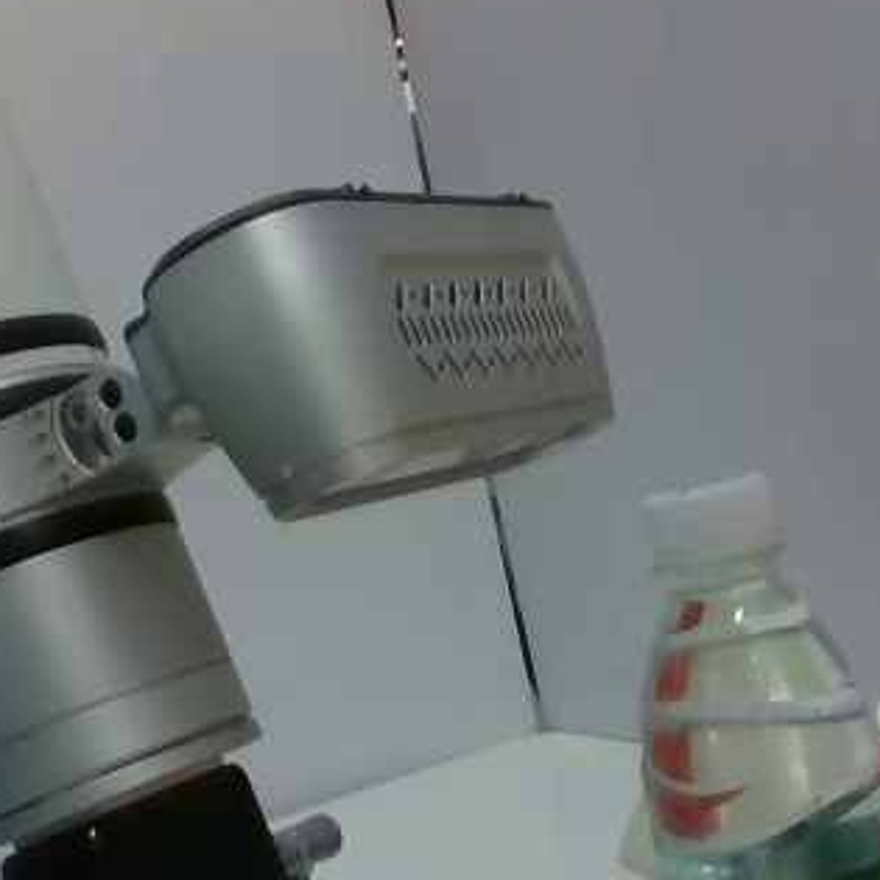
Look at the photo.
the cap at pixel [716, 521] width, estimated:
1.8 centimetres.
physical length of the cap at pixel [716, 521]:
3.0 centimetres.
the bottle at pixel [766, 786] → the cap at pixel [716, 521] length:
6.5 centimetres.
